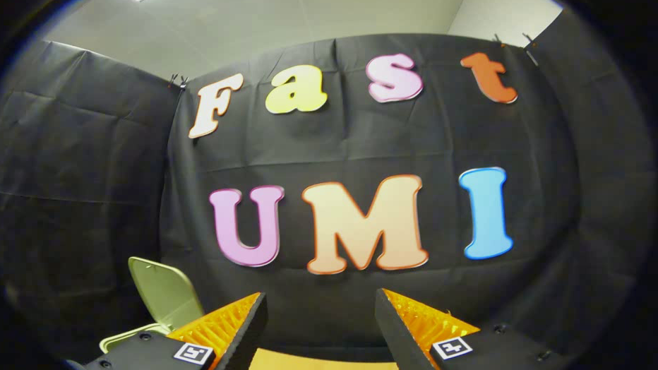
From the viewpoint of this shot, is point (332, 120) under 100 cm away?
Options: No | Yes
Yes
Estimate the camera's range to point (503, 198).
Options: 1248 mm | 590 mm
590 mm
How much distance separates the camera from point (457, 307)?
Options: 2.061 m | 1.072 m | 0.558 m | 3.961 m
0.558 m
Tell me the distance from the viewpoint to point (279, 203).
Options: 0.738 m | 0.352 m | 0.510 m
0.738 m
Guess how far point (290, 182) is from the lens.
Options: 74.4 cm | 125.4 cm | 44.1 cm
74.4 cm
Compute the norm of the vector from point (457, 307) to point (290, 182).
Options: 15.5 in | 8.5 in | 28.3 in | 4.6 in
28.3 in
